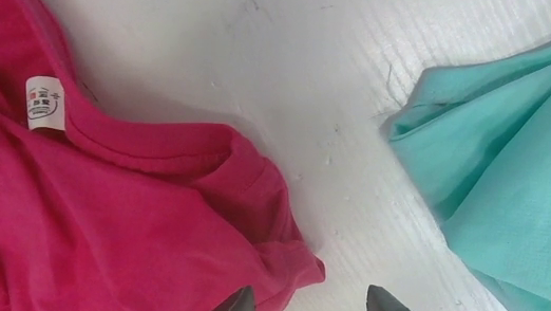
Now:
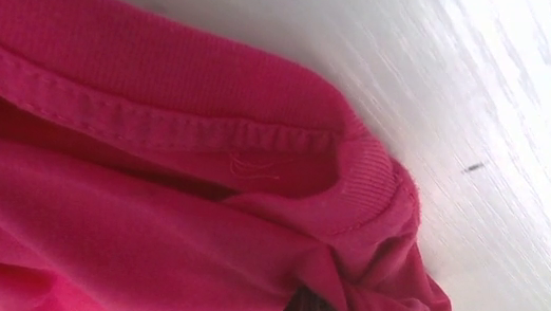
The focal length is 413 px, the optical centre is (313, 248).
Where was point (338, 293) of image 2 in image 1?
moved
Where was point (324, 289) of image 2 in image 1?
moved
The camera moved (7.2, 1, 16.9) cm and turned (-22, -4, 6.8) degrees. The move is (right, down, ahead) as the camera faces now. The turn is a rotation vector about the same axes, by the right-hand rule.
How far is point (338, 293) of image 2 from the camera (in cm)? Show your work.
Match in image 1: it moved, so can't triangulate
Estimated depth ≈ 12.7 cm
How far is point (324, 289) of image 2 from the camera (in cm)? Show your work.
Match in image 1: it moved, so can't triangulate
Estimated depth ≈ 12.6 cm
